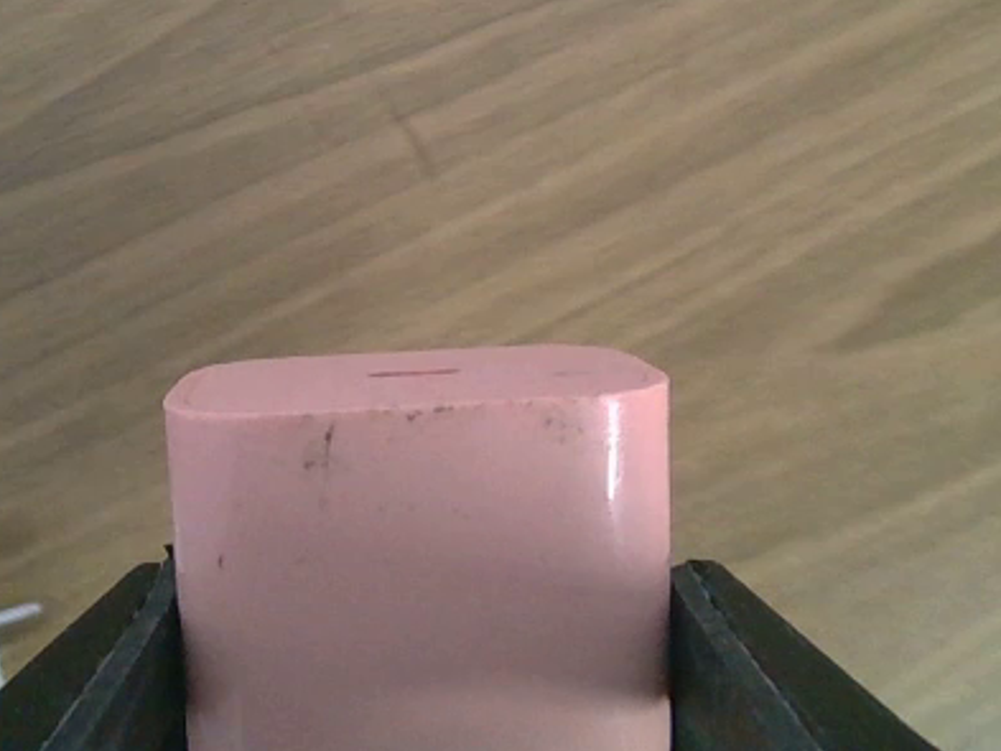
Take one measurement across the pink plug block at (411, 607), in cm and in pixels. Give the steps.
Real size ≈ 4.0 cm
Edge pixels: (182, 607), (666, 607)
Size in pixels = 666 − 182 = 484 px
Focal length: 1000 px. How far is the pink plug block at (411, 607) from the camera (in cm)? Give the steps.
Depth = focal length × real size ÷ size in pixels = 1000 × 4.0 ÷ 484 = 8.3 cm
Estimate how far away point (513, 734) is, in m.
0.079
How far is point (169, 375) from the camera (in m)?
0.167
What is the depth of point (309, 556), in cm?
7.8
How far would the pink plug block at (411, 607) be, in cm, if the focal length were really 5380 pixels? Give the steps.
Depth = focal length × real size ÷ size in pixels = 5380 × 4.0 ÷ 484 = 44.5 cm
